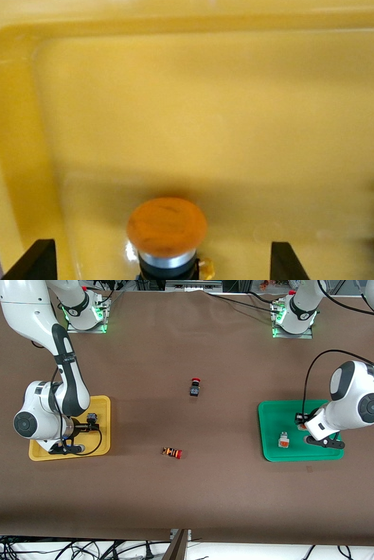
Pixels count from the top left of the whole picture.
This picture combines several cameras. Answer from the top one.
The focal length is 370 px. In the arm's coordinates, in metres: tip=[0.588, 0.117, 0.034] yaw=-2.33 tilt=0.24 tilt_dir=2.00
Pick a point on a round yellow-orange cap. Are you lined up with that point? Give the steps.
Round yellow-orange cap: pixel (166, 253)
Where the gripper would land: (169, 241)
Offset right in the picture ≈ -0.001 m
Offset up in the picture ≈ -0.005 m
Picture right, in the arm's axes = (cos(yaw), sin(yaw)) = (cos(-2.33), sin(-2.33)) = (-0.688, -0.725)
Picture up, in the arm's axes = (-sin(yaw), cos(yaw)) = (0.725, -0.688)
Move = offset right × picture right + offset up × picture up = -0.001 × (-0.688, -0.725) + (-0.005) × (0.725, -0.688) = (-0.003, 0.004) m
New position = tip + move = (0.588, 0.117) + (-0.003, 0.004) = (0.585, 0.121) m
Length of the move = √((-0.003)² + 0.004²) = 0.005 m
Lined up (within 0.02 m)? 0.005 < 0.02, so yes
